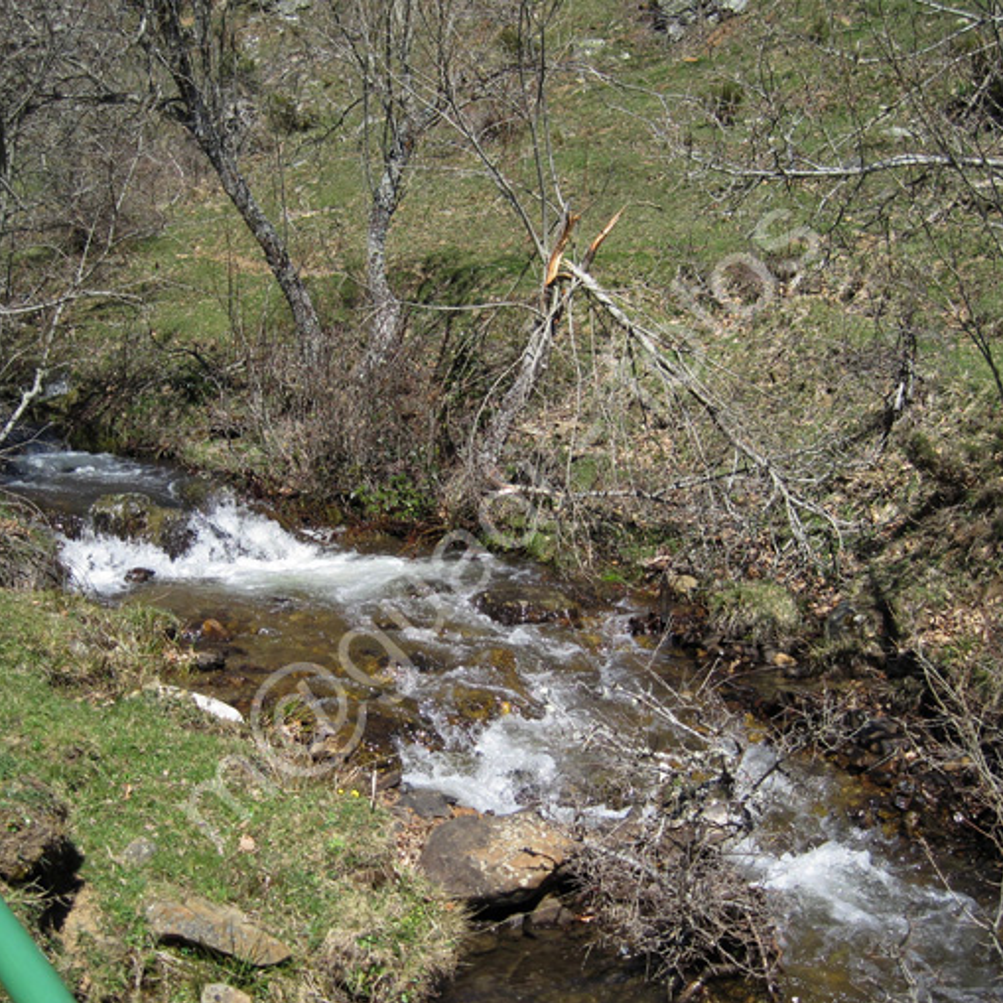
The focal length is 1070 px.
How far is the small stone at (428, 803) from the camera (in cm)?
685.5
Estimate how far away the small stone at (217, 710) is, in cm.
714.8
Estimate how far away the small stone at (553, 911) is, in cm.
597.7
